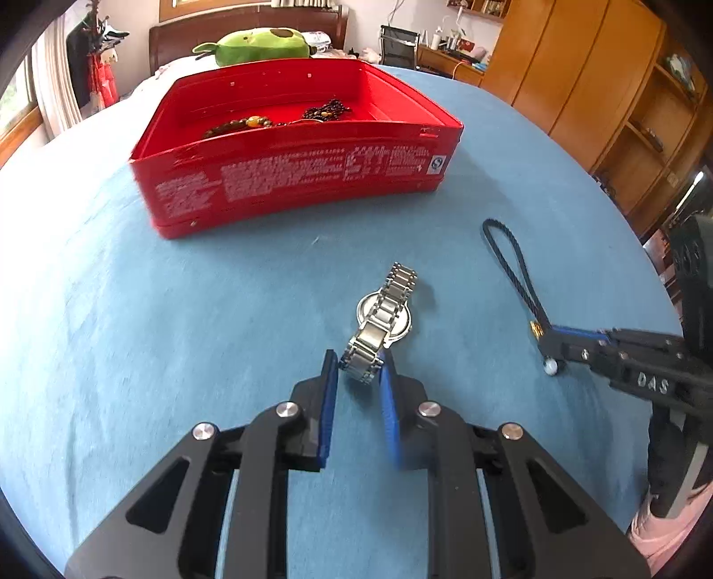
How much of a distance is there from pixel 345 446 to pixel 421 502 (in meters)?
0.05

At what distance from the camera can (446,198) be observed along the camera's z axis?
0.24 meters

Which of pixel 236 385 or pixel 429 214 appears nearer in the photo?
pixel 236 385

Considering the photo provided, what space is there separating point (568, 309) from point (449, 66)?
249.9cm

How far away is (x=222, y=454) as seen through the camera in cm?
6.2

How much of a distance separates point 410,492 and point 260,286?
0.487 feet

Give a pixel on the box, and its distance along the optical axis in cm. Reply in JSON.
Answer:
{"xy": [290, 178], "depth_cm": 17.1}

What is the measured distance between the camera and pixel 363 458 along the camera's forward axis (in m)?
0.12

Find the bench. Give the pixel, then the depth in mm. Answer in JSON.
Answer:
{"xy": [134, 334], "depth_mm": 127}

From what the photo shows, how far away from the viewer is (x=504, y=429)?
6.4 centimetres

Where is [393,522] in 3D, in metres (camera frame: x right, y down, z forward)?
(0.018, 0.120, 0.105)

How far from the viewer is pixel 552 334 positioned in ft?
0.51

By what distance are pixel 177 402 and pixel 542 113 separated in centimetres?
206.5

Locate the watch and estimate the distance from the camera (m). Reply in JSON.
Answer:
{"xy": [383, 316], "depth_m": 0.138}

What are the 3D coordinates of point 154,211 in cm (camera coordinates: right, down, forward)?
(-13.5, -5.5, 14.0)

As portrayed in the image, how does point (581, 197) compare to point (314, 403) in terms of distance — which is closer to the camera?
point (314, 403)

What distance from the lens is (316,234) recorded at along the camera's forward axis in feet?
0.63

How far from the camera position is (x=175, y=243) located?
16.6 cm

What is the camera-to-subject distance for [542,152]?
1.377ft
